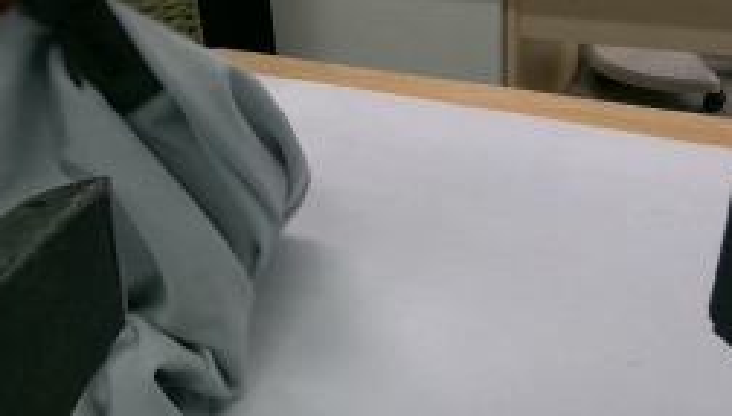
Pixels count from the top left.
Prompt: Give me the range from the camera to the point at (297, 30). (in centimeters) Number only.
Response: 184.7

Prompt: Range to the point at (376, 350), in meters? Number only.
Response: 0.296

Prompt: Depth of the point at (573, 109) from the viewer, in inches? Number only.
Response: 20.7

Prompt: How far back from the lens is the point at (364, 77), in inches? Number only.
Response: 25.8

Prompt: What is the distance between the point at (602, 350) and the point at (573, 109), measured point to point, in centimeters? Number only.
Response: 29.0

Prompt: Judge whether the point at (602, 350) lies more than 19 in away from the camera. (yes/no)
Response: No

